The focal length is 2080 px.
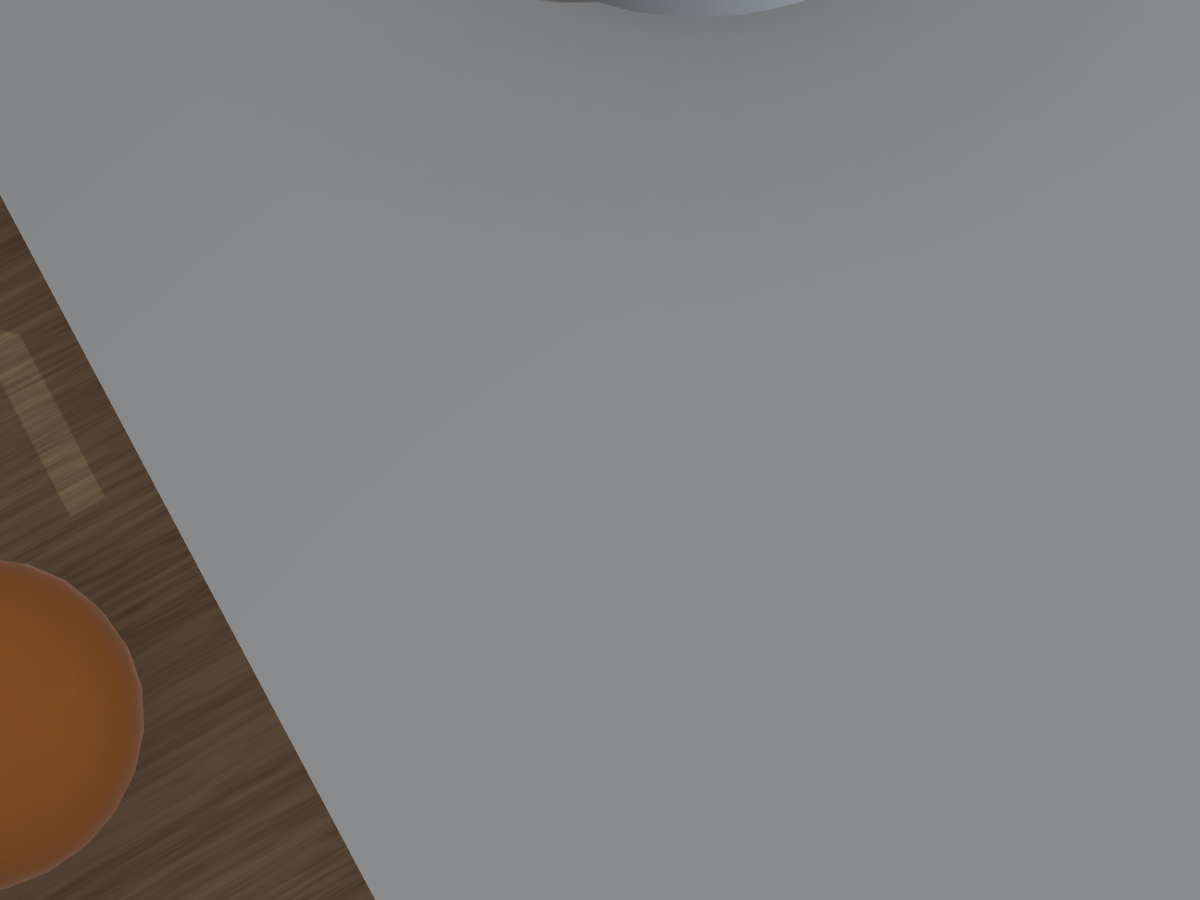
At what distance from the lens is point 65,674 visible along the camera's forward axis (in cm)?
49.0

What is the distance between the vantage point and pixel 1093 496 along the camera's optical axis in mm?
249

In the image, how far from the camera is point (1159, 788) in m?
0.238

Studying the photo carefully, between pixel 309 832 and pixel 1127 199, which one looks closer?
pixel 1127 199

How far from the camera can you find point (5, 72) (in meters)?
0.265

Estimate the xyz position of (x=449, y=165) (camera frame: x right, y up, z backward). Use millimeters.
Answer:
(-19, 36, -262)

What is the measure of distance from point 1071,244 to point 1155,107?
2.3 centimetres

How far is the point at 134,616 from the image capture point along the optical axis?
1.842 feet

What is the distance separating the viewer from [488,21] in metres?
0.269

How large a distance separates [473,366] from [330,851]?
1.036 ft

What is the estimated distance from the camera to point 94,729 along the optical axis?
49.3 cm

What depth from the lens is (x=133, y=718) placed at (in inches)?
20.00

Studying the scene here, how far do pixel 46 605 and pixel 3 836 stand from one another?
5.5 centimetres

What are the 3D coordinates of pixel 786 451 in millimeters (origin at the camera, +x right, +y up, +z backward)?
(22, 0, -251)

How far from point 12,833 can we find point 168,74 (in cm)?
27.1

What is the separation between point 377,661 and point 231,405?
3.7 cm

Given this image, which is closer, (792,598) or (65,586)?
(792,598)

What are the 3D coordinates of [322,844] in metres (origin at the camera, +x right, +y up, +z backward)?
(-0.072, -0.103, -0.543)

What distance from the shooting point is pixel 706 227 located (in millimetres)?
260

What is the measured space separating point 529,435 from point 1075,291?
7.0 centimetres

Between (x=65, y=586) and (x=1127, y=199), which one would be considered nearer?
(x=1127, y=199)
